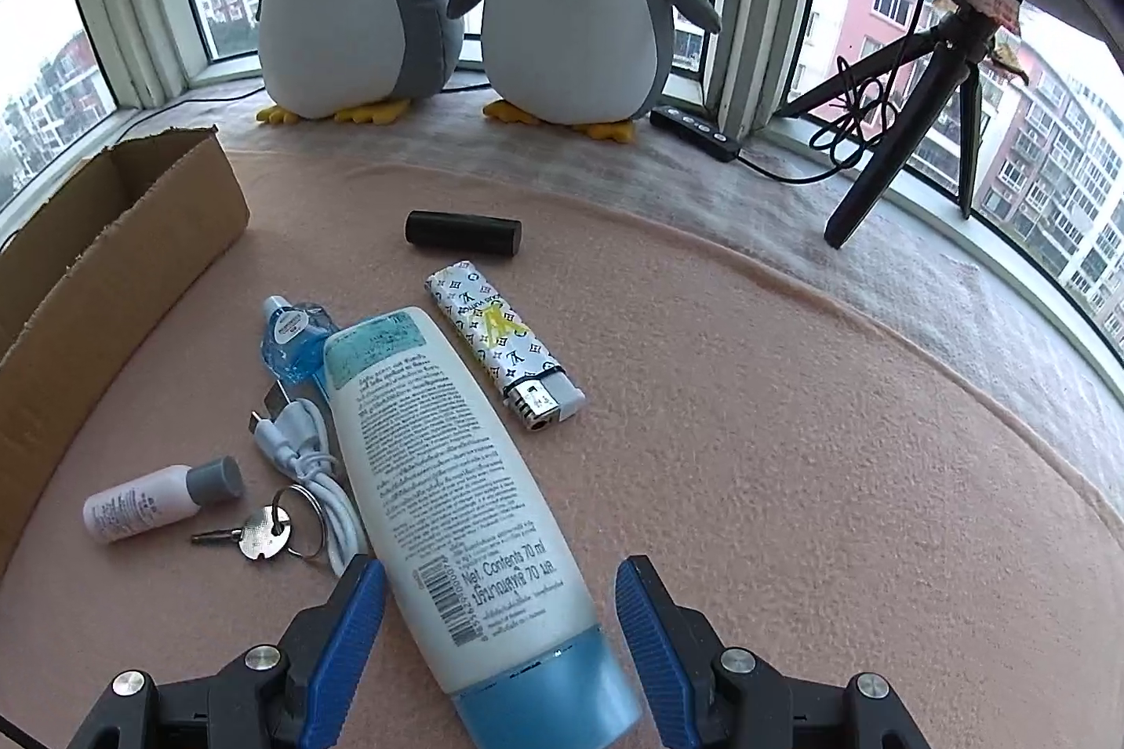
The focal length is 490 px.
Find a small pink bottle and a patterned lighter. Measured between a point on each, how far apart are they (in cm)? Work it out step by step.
Small pink bottle: at (172, 494), depth ~ 14.1 cm
Patterned lighter: at (533, 384), depth ~ 16.2 cm
Difference across the image ~ 13.2 cm
Depth difference = 16.2 - 14.1 = 2.1 cm
Straight-line distance = sqrt(difference across the image**2 + depth difference**2) = sqrt(13.2**2 + 2.1**2) = 13.4 cm
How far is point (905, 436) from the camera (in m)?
0.16
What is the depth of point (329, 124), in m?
0.30
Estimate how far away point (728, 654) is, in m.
0.07
